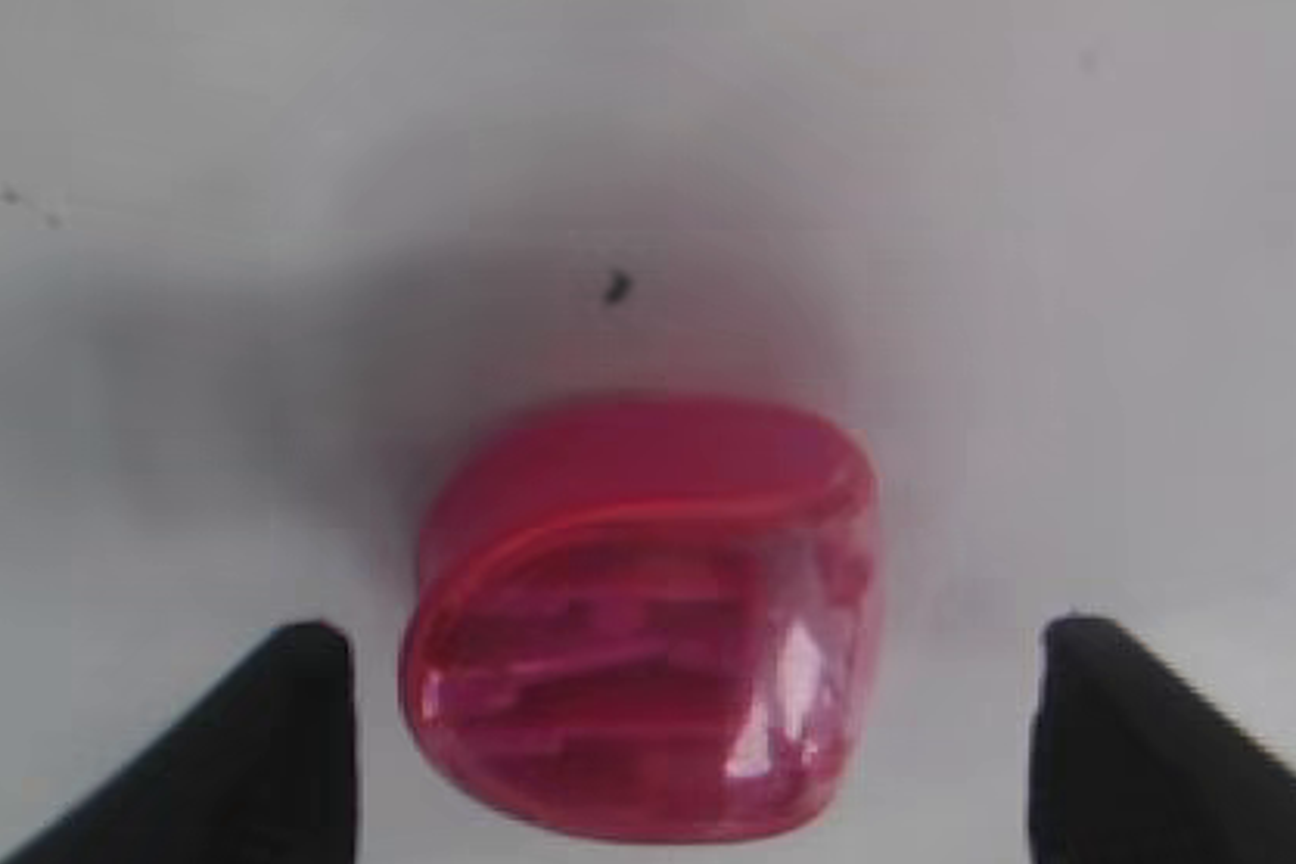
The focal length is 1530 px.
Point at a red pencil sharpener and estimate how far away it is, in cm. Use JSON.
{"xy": [644, 641], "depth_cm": 12.3}
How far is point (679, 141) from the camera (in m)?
0.121
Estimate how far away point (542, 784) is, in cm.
12.8
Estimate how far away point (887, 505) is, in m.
0.138
